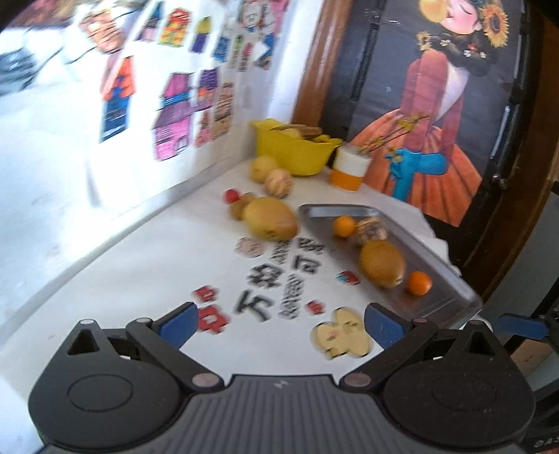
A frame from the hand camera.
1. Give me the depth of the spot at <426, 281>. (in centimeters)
Close to 30.5 cm.
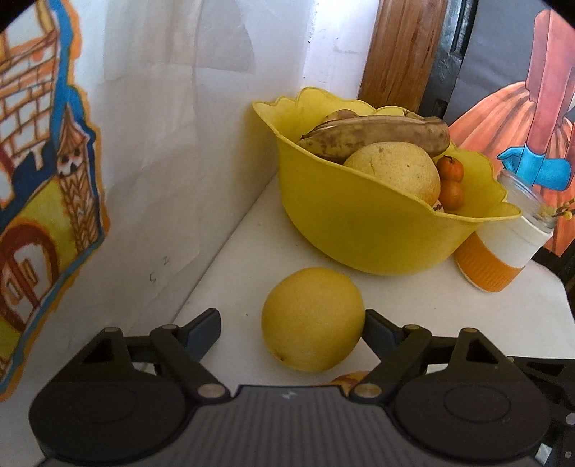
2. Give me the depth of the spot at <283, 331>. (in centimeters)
Close to 12.0 cm.
